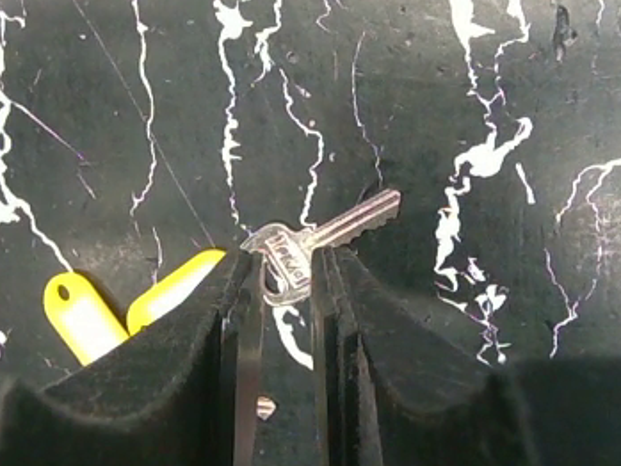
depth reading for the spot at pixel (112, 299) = 233 mm
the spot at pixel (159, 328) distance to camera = 101 mm
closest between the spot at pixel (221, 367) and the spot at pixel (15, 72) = the spot at pixel (221, 367)
